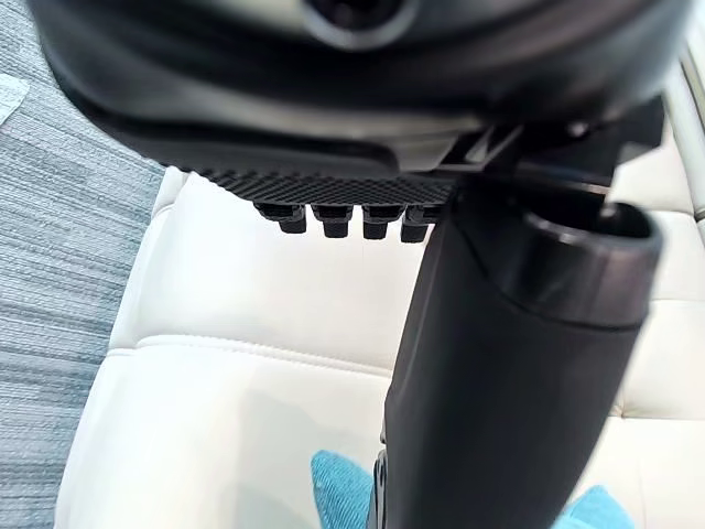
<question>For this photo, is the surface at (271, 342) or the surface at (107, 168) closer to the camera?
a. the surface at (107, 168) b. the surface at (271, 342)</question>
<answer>b</answer>
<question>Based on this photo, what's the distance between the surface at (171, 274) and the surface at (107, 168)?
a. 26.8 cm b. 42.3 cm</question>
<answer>b</answer>
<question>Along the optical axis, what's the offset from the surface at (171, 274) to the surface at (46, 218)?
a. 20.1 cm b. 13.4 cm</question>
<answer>a</answer>
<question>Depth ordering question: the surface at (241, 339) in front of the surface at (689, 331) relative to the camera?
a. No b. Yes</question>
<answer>b</answer>
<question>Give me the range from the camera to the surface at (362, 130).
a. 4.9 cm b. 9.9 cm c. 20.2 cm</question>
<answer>a</answer>
